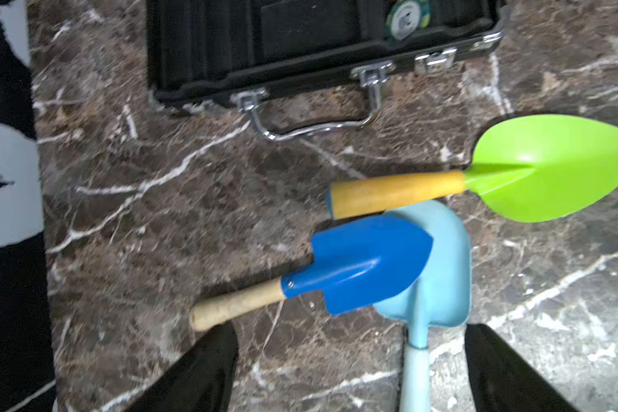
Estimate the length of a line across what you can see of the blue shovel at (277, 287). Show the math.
True size ≈ 20.5 cm
Edge pixels: (190, 314), (432, 242)
Size in pixels = √((432 - 190)² + (314 - 242)²) = 252 px
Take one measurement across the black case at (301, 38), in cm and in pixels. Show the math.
True size ≈ 29.6 cm
Edge pixels: (148, 38), (500, 38)
Size in pixels = 500 - 148 = 352 px
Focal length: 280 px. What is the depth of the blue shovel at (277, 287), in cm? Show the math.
Distance from the camera = focal length × true size / size in pixels = 280 × 20.5 / 252 = 22.8 cm
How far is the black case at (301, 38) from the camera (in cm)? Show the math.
Distance from the camera = focal length × true size / size in pixels = 280 × 29.6 / 352 = 23.5 cm
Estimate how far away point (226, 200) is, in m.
0.26
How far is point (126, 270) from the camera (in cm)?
27.7
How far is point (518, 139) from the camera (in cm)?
20.8
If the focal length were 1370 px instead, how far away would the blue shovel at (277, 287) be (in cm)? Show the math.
Distance from the camera = focal length × true size / size in pixels = 1370 × 20.5 / 252 = 111.4 cm
